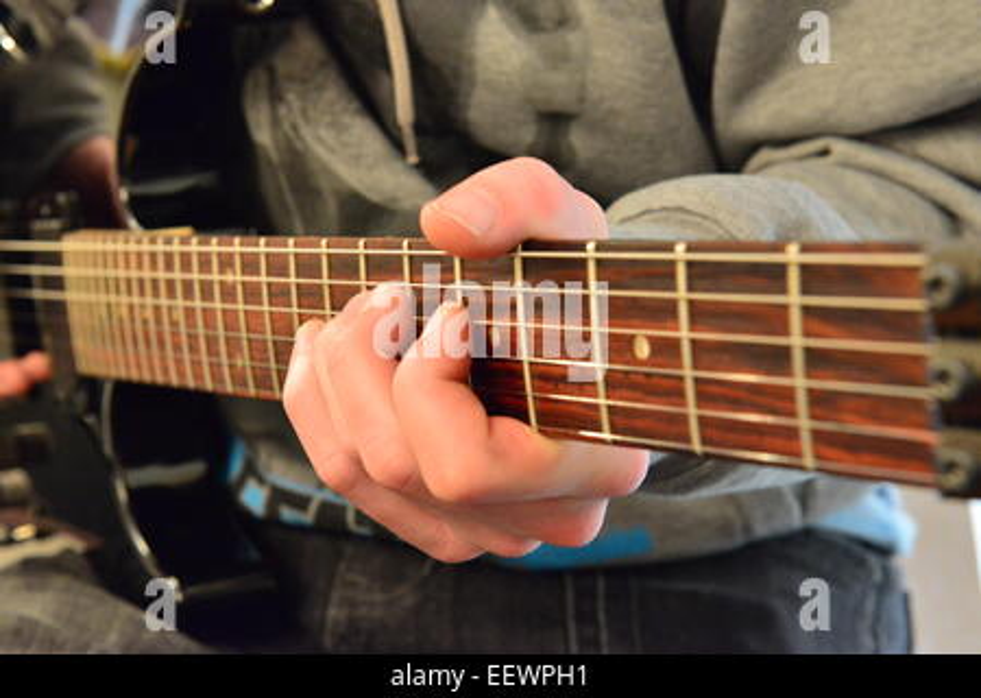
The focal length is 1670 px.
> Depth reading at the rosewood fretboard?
Seen from the camera, the rosewood fretboard lies at a depth of 73.5 centimeters.
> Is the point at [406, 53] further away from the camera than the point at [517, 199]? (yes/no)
yes
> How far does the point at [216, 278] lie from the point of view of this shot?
The camera sees the point at [216, 278] at a depth of 99.7 centimeters.
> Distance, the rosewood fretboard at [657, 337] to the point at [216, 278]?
distance from the rosewood fretboard at [657, 337] to the point at [216, 278] is roughly 35.5 centimeters
